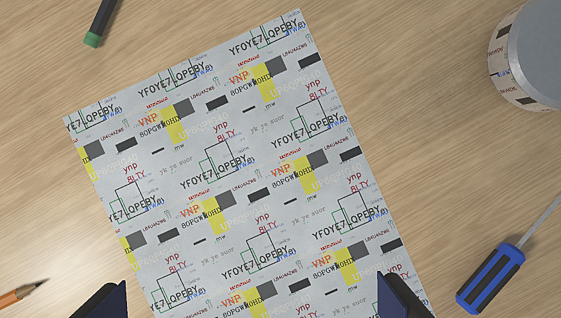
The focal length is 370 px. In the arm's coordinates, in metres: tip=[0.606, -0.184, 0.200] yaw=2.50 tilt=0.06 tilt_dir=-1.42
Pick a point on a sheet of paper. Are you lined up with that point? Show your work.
Sheet of paper: pixel (243, 185)
Going straight down, the gripper lands at: (271, 217)
Error right in the image ≈ -0.022 m
Error up in the image ≈ 0.027 m
Image right, in the arm's axes = (cos(yaw), sin(yaw)) = (cos(2.50), sin(2.50)) = (-0.801, 0.598)
Image up, in the arm's axes = (-sin(yaw), cos(yaw)) = (-0.598, -0.801)
Move = error right · image right + error up · image up = -0.022 · (-0.801, 0.598) + 0.027 · (-0.598, -0.801) = (0.001, -0.035) m
Goal = tip + move = (0.606, -0.184) + (0.001, -0.035) = (0.607, -0.219) m
Distance to move = √(0.001² + (-0.035)²) = 0.035 m
Lined up (within 0.02 m)? 0.035 ≥ 0.02, so no
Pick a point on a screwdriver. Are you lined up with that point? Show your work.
Screwdriver: pixel (496, 271)
Going straight down, the gripper lands at: (271, 217)
Error right in the image ≈ 0.167 m
Error up in the image ≈ -0.041 m
Image right, in the arm's axes = (cos(yaw), sin(yaw)) = (cos(2.50), sin(2.50)) = (-0.801, 0.598)
Image up, in the arm's axes = (-sin(yaw), cos(yaw)) = (-0.598, -0.801)
Move = error right · image right + error up · image up = 0.167 · (-0.801, 0.598) + (-0.041) · (-0.598, -0.801) = (-0.109, 0.133) m
Goal = tip + move = (0.606, -0.184) + (-0.109, 0.133) = (0.497, -0.051) m
Distance to move = √((-0.109)² + 0.133²) = 0.172 m
Lined up (within 0.02 m)? 0.172 ≥ 0.02, so no
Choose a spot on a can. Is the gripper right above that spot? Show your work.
Can: pixel (528, 56)
Going straight down, the gripper lands at: (271, 217)
Error right in the image ≈ 0.183 m
Error up in the image ≈ 0.113 m
Image right, in the arm's axes = (cos(yaw), sin(yaw)) = (cos(2.50), sin(2.50)) = (-0.801, 0.598)
Image up, in the arm's axes = (-sin(yaw), cos(yaw)) = (-0.598, -0.801)
Move = error right · image right + error up · image up = 0.183 · (-0.801, 0.598) + 0.113 · (-0.598, -0.801) = (-0.214, 0.019) m
Goal = tip + move = (0.606, -0.184) + (-0.214, 0.019) = (0.392, -0.165) m
Distance to move = √((-0.214)² + 0.019²) = 0.215 m
Lined up (within 0.02 m)? 0.215 ≥ 0.02, so no
